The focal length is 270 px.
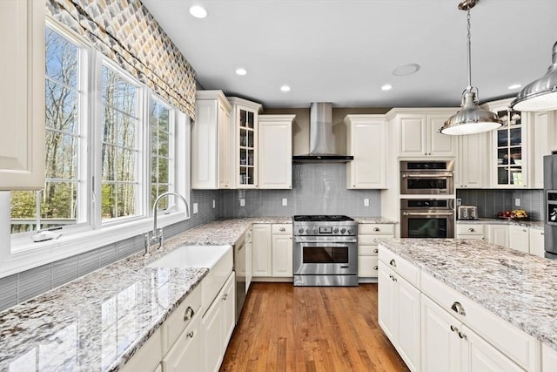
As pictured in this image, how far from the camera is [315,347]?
2252 millimetres

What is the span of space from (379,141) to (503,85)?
5.14ft

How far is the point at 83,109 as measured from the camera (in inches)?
60.4

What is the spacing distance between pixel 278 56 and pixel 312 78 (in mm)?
679

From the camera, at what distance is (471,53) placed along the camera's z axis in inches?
101

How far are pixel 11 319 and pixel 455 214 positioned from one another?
4.34m

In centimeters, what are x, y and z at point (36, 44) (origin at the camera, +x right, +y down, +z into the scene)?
(-66, -38, 72)

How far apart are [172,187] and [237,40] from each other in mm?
1561

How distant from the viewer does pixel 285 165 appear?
157 inches

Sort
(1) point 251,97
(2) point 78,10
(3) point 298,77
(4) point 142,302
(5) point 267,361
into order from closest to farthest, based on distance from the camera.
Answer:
1. (4) point 142,302
2. (2) point 78,10
3. (5) point 267,361
4. (3) point 298,77
5. (1) point 251,97

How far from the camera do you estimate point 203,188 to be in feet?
10.1

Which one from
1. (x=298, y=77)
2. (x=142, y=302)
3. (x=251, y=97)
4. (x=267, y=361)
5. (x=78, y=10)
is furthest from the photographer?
(x=251, y=97)

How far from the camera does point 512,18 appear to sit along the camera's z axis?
6.61ft

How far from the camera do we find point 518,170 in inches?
140

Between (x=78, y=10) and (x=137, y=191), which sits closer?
(x=78, y=10)

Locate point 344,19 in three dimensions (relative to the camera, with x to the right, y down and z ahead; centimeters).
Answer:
(50, -126, 202)

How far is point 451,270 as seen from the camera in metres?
1.45

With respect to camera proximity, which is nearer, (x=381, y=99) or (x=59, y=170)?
(x=59, y=170)

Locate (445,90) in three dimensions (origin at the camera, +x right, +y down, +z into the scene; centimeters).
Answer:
(219, -126, 350)

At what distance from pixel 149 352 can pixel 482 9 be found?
2.81 metres

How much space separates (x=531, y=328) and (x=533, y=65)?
125 inches

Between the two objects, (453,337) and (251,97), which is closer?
(453,337)

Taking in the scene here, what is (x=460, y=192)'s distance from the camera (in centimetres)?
417
